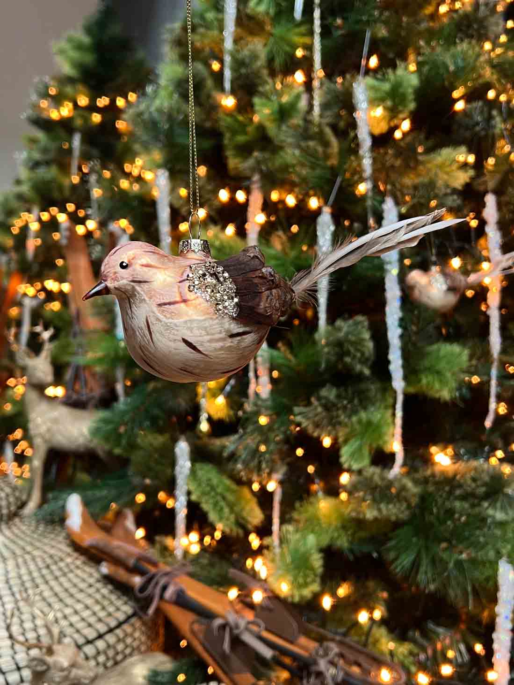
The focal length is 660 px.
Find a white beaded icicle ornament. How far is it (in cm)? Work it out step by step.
Location: (394, 333)
Opposite edges: (388, 195), (398, 472)
Span in pixels = sqrt((398 - 388)^2 + (472 - 195)^2) = 277 px
Real span ≈ 18.2 cm
Depth = focal length * real span / span in pixels = 660 * 18.2 / 277 = 43.4 cm
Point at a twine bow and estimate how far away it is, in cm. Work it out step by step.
Location: (241, 633)
Opposite edges: (214, 618), (272, 651)
Span in pixels = sqrt((272 - 214)^2 + (651 - 618)^2) = 67 px
Real span ≈ 4.4 cm
Depth = focal length * real span / span in pixels = 660 * 4.4 / 67 = 43.3 cm
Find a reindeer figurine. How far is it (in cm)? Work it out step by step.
Location: (48, 415)
Opposite edges: (36, 326), (39, 505)
Span in pixels = sqrt((39 - 36)^2 + (505 - 326)^2) = 179 px
Real span ≈ 18.3 cm
Depth = focal length * real span / span in pixels = 660 * 18.3 / 179 = 67.5 cm
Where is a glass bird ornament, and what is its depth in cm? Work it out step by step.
Location: (220, 298)
Opposite edges: (125, 325), (453, 221)
Span in pixels = sqrt((453 - 125)^2 + (325 - 221)^2) = 344 px
Real span ≈ 14.1 cm
Depth = focal length * real span / span in pixels = 660 * 14.1 / 344 = 27.1 cm
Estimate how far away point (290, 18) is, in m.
0.484
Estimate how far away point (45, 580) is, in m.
0.514
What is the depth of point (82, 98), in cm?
77.2
